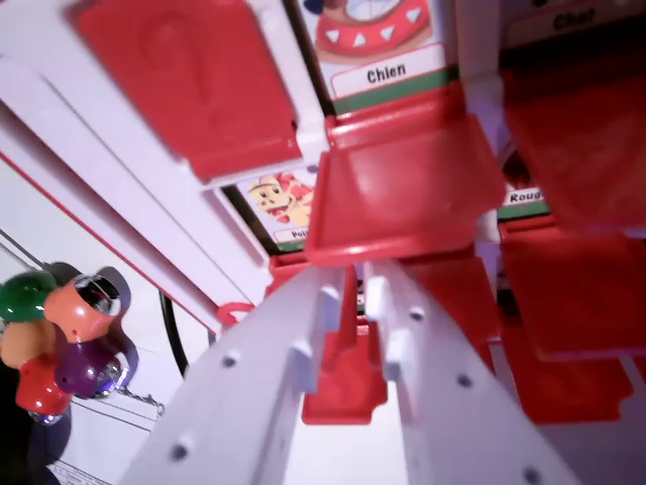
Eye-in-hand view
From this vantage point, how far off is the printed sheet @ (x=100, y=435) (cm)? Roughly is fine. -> 19 cm or so.
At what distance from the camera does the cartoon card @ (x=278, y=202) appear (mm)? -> Looks like 92 mm.
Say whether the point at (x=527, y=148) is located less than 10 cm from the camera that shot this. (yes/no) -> yes
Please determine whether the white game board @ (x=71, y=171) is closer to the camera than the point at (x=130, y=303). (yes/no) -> yes
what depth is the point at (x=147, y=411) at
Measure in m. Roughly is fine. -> About 0.18 m from the camera.
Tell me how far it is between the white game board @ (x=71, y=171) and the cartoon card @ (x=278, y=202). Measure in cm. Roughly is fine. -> That's roughly 5 cm.
